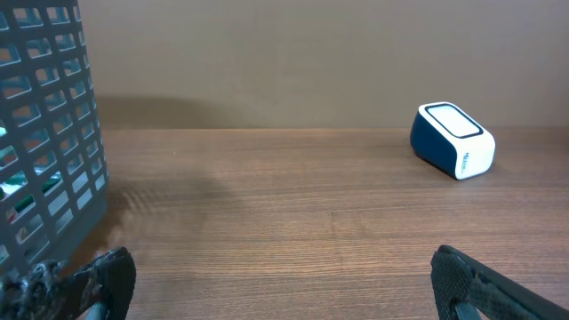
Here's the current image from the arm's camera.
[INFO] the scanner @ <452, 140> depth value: 43.5 centimetres
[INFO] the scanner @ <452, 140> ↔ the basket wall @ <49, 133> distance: 49.7 centimetres
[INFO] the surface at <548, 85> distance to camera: 59.9 centimetres
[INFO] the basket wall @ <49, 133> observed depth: 25.2 centimetres
